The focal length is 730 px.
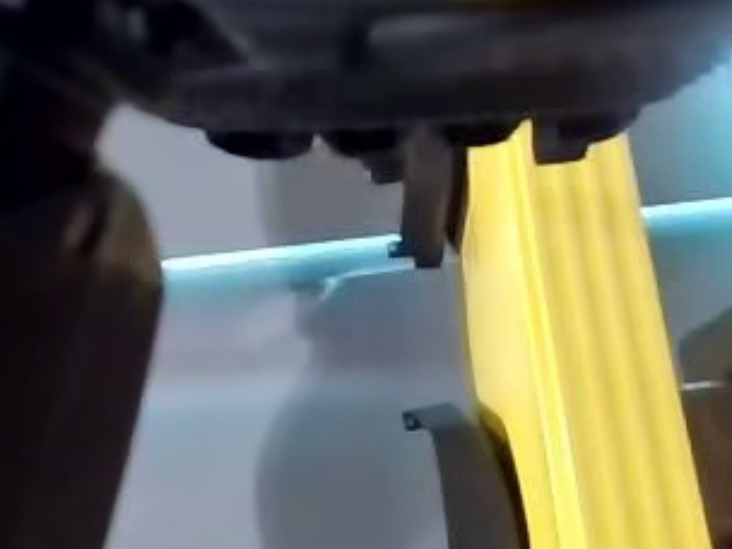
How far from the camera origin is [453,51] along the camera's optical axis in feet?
0.199

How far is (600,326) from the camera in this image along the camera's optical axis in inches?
10.05

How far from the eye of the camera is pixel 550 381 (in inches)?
10.03

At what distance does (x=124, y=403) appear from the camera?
7.9 centimetres

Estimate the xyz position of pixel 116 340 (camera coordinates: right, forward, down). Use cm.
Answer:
(-2.5, 7.3, 0.7)

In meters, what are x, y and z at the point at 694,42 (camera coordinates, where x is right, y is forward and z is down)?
(0.026, 0.058, -0.018)

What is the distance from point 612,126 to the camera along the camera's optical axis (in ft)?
0.303

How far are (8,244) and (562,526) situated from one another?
23.2 centimetres

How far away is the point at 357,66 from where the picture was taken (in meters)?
0.063

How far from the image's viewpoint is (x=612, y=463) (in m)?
0.247

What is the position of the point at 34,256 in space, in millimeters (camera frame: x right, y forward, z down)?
(-27, 59, -1)

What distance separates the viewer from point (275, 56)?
0.061m

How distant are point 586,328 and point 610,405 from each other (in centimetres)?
2.7

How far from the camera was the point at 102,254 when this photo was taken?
67 mm

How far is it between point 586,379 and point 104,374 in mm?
208
